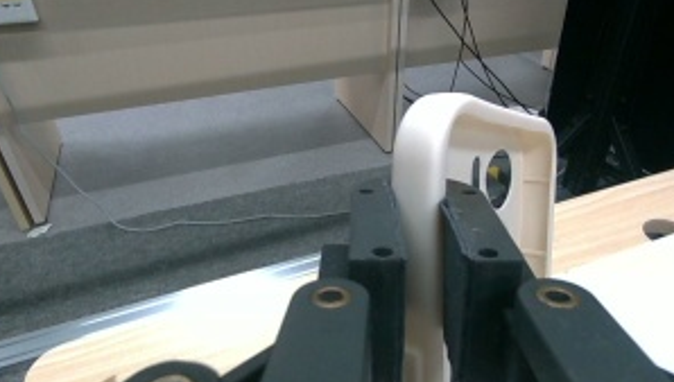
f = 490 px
Query: Between the spot at (5, 256) and the spot at (482, 304), which is nearer the lens?
Result: The spot at (482, 304).
Query: The spot at (96, 125) or the spot at (562, 206), farther from camera?
Result: The spot at (96, 125).
Query: How far would I have to move to get from the spot at (562, 206) to the spot at (98, 319) in a straight line in feet? No need to be exact.
Result: 4 ft.
